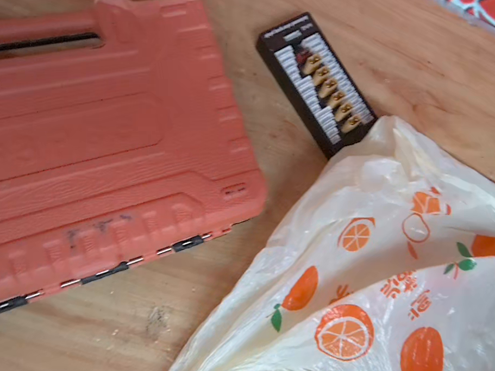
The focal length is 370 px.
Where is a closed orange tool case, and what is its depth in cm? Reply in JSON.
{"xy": [10, 159], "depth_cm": 24.3}
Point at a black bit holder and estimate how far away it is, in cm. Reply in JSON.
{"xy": [319, 80], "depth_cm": 37.4}
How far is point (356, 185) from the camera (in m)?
0.316
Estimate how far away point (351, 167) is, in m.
0.317
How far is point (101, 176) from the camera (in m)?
0.257
